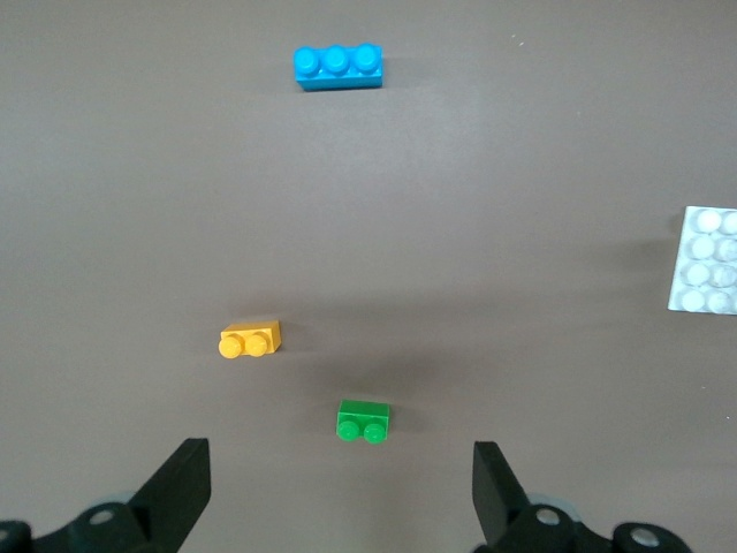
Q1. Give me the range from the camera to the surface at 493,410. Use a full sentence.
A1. The surface at 493,410 appears at a camera distance of 57.5 cm.

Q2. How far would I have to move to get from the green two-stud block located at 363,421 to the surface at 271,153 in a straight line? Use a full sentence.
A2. The segment joining the green two-stud block located at 363,421 and the surface at 271,153 has a length of 33.9 cm.

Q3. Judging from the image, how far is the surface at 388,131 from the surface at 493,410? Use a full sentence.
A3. The vector from the surface at 388,131 to the surface at 493,410 has a length of 37.2 cm.

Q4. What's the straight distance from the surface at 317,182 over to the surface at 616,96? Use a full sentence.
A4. The segment joining the surface at 317,182 and the surface at 616,96 has a length of 35.9 cm.

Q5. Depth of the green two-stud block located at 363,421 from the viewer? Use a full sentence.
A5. The distance between the lens and the green two-stud block located at 363,421 is 54.1 cm.

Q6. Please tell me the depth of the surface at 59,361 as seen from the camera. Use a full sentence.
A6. In this image, the depth of the surface at 59,361 is roughly 58.4 cm.

